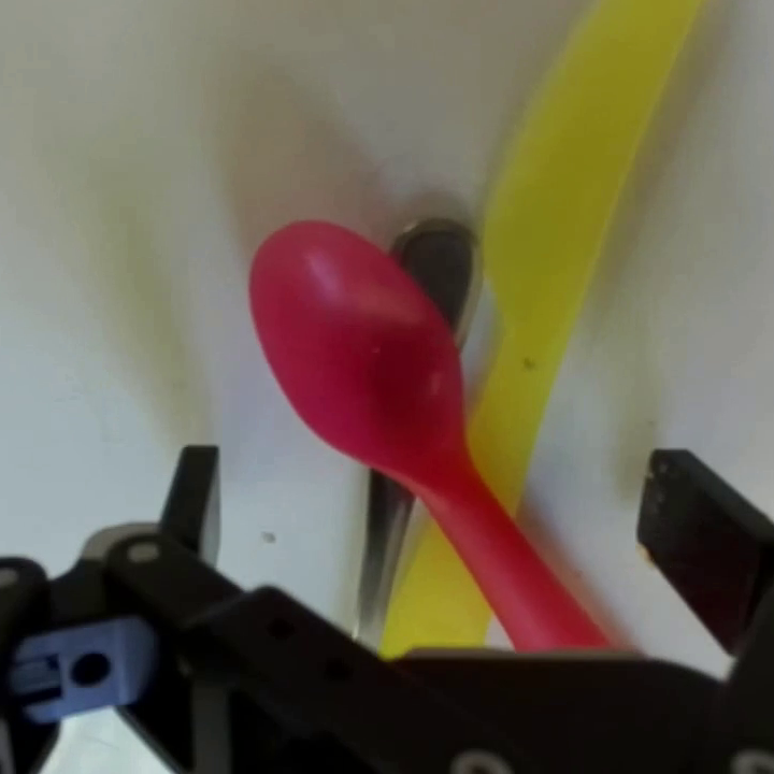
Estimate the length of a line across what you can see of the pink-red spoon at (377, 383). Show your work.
Real size ≈ 9.0 cm
Edges: (296, 223), (495, 614)
Apparent size = sqrt((495 - 296)^2 + (614 - 223)^2) = 439 px
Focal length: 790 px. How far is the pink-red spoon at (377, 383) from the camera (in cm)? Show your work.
Distance = focal length * real size / apparent size = 790 * 9.0 / 439 = 16.2 cm
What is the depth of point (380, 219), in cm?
15.3
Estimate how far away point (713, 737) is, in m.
0.073
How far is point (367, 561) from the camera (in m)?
0.167
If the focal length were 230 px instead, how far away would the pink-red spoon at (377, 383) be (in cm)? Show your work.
Distance = focal length * real size / apparent size = 230 * 9.0 / 439 = 4.7 cm
